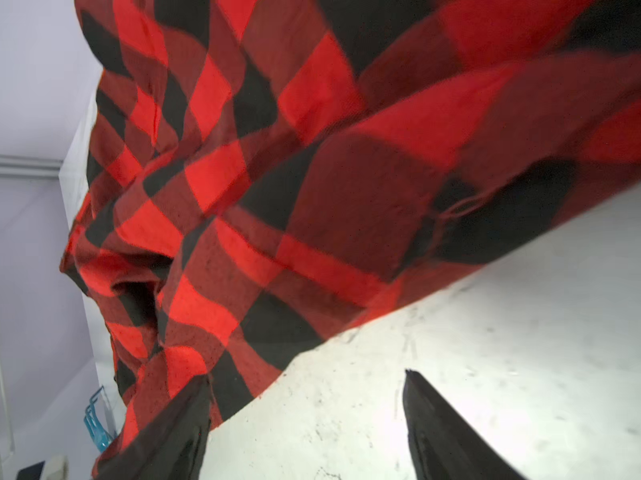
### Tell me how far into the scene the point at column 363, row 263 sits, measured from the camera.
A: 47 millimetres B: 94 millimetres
B

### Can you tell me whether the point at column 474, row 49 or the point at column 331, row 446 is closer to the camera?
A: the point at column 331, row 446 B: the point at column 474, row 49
B

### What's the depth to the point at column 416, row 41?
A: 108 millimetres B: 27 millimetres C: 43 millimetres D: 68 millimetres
A

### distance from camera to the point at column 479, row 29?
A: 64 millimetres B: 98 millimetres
B

